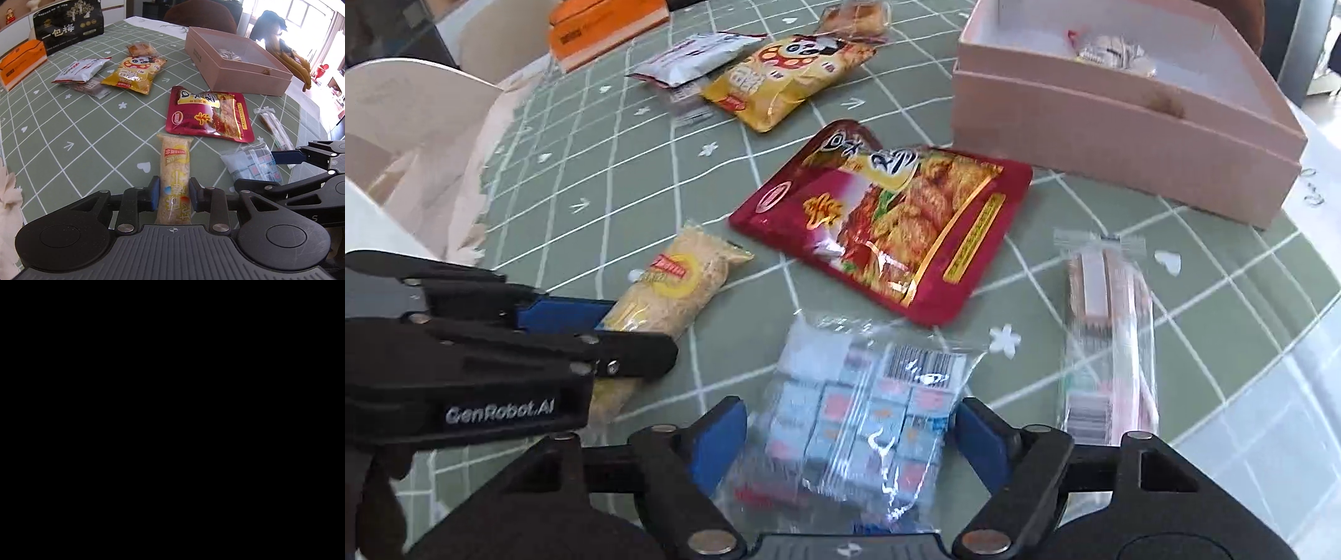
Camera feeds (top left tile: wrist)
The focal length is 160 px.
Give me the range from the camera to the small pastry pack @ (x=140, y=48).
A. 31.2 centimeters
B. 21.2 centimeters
A.
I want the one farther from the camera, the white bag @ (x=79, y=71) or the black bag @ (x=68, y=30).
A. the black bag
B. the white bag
A.
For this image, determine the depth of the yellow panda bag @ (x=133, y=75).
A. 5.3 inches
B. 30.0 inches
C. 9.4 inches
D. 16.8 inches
C.
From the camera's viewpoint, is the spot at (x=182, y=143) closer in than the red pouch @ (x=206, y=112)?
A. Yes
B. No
A.
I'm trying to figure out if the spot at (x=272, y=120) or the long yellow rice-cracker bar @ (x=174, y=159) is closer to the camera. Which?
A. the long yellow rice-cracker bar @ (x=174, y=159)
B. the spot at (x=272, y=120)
A.
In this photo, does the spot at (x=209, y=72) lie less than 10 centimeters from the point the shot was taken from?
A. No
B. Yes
A.
